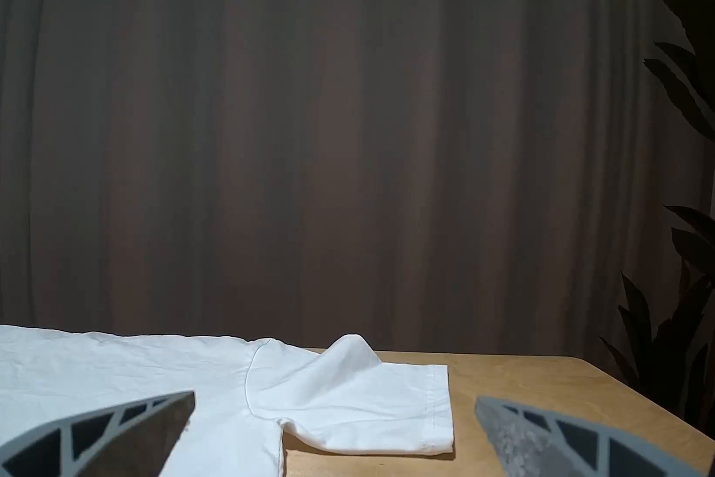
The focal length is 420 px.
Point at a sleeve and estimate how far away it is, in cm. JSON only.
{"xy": [347, 401], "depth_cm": 35.0}
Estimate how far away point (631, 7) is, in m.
0.943
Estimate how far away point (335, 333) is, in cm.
107.7
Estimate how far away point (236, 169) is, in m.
1.001
